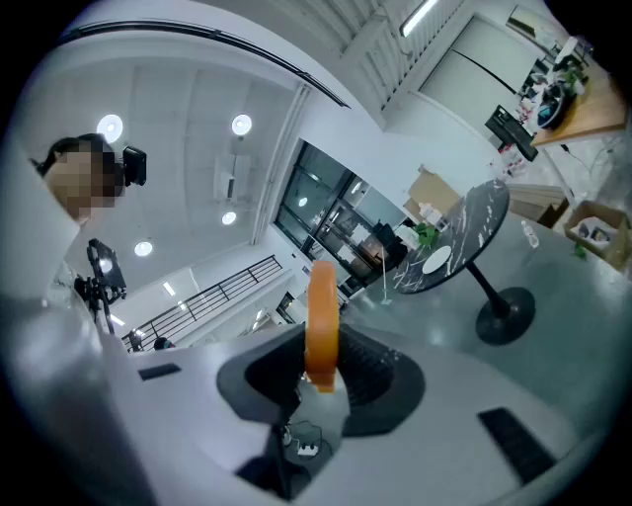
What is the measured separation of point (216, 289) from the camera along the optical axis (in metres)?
4.34

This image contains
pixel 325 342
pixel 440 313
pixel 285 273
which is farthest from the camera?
pixel 285 273

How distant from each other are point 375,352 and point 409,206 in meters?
3.67

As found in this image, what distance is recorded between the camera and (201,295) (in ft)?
13.10

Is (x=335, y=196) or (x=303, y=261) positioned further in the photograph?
(x=303, y=261)

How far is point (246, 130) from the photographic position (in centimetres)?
300.3

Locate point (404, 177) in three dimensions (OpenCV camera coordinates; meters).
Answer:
(1.853, -1.615, 2.818)

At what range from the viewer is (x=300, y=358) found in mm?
88

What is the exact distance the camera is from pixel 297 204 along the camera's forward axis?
5.17 m

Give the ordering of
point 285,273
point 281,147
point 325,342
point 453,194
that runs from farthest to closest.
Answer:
point 285,273, point 281,147, point 453,194, point 325,342

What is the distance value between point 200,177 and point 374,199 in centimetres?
475.6

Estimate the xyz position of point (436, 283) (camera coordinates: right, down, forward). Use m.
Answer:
(0.416, 0.113, 0.444)

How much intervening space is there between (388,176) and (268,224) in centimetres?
454.1

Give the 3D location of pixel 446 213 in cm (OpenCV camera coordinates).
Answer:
(89.4, -26.2, 84.7)

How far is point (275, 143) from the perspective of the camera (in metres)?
3.80

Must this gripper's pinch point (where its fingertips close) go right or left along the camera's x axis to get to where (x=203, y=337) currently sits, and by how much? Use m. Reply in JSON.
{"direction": "left", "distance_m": 3.260}

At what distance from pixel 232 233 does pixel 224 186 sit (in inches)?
91.95

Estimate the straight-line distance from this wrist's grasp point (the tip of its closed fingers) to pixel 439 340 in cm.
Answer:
35.5

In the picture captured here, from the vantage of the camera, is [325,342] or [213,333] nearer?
[325,342]

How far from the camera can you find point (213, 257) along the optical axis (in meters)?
5.17

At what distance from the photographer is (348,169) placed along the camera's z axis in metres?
3.68

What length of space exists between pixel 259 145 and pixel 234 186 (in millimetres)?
1474

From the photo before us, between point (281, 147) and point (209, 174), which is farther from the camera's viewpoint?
point (281, 147)

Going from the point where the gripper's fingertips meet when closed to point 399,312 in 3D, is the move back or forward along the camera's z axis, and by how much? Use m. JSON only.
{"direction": "forward", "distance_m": 0.433}

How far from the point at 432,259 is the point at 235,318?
5340mm

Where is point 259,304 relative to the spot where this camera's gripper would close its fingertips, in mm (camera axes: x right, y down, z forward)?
(-2208, 1919, 5002)

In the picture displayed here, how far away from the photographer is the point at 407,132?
237.8 cm
